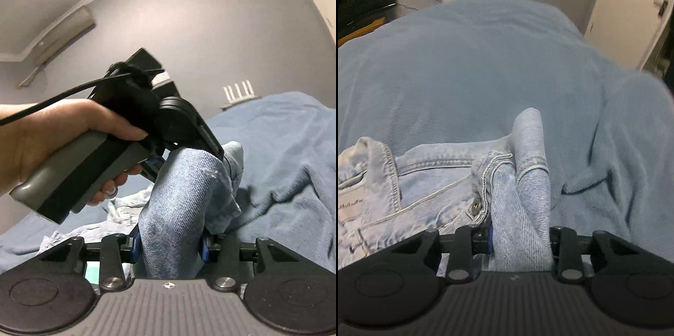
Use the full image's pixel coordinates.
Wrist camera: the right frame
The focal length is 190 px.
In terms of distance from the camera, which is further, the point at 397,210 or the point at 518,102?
the point at 518,102

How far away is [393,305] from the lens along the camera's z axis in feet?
0.12

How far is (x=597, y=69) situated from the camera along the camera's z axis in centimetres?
44.1

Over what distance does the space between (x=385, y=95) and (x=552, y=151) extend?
1.096 ft

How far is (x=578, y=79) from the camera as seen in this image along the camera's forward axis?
0.41 meters

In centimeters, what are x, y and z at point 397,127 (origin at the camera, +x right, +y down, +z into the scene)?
(-18.1, -6.9, 28.1)

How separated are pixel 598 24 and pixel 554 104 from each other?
2416 mm

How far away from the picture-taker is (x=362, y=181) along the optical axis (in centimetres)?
22.4

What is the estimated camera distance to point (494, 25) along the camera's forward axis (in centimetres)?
46.7

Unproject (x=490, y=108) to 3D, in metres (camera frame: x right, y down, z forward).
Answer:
(-0.027, -0.102, 0.323)

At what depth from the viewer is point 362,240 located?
186 millimetres

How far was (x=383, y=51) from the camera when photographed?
14.88 inches

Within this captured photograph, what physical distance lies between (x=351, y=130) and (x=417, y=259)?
338 millimetres

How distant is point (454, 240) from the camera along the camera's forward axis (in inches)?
3.54

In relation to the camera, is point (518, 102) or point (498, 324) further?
point (518, 102)

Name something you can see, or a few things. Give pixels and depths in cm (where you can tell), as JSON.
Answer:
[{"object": "metal snap button", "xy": [476, 206]}, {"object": "plush blue-grey blanket", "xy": [471, 78], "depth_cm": 35.0}, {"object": "light blue washed-denim jacket", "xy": [427, 181], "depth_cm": 24.2}]

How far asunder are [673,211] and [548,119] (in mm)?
292

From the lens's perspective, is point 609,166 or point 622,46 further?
point 622,46
